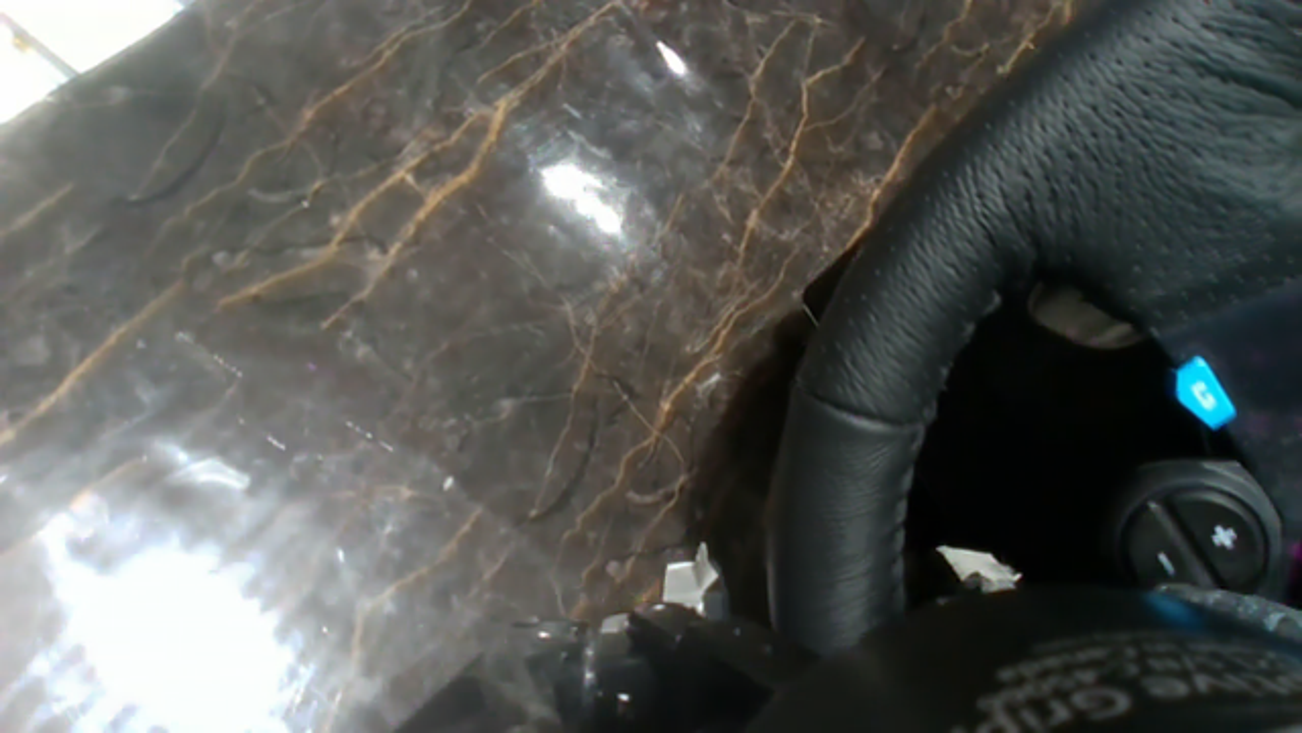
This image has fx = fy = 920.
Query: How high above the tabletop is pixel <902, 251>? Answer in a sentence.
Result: It's 13.6 cm up.
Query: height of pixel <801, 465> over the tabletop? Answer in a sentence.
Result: It's 10.5 cm up.
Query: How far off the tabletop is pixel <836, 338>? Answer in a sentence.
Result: Its height is 12.0 cm.
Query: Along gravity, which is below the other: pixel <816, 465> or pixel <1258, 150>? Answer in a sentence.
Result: It's pixel <816, 465>.
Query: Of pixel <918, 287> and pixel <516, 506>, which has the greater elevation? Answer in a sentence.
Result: It's pixel <918, 287>.
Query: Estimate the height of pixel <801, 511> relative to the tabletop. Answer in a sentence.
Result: It's 10.1 cm up.
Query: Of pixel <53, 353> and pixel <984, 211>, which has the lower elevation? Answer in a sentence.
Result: Pixel <53, 353> is lower.
